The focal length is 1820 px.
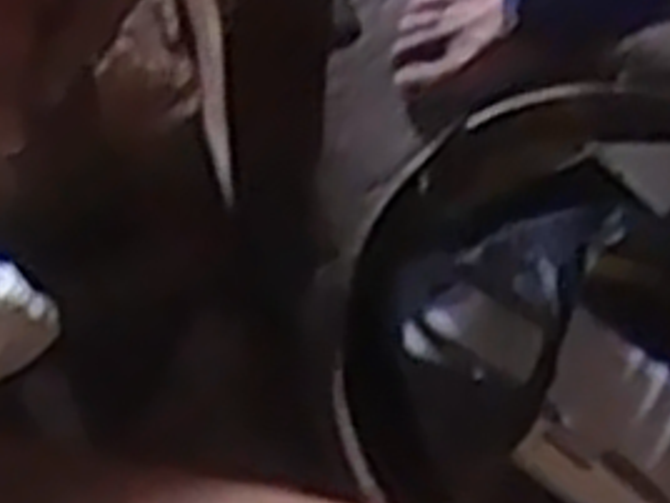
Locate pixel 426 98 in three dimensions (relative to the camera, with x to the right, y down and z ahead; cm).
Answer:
(6.7, -11.4, 135.8)

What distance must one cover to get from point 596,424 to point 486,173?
221 mm

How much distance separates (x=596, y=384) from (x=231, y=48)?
0.25 m

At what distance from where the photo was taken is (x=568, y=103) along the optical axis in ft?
3.32

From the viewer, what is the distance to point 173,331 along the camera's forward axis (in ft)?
3.43

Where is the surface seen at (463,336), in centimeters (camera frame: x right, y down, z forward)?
(5.9, 3.9, 85.5)

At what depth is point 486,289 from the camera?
0.86 meters

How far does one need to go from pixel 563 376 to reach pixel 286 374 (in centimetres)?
27.8

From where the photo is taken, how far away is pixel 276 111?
800 millimetres

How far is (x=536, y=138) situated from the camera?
3.356 ft

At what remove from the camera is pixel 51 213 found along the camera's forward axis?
0.95 meters

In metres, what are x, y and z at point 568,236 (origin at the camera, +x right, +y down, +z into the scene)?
(0.110, -0.007, 0.875)

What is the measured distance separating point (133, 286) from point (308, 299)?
0.358 ft

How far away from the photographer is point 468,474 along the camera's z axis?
863 millimetres

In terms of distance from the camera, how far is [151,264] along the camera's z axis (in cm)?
101.1

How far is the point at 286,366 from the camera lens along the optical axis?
109.0 centimetres
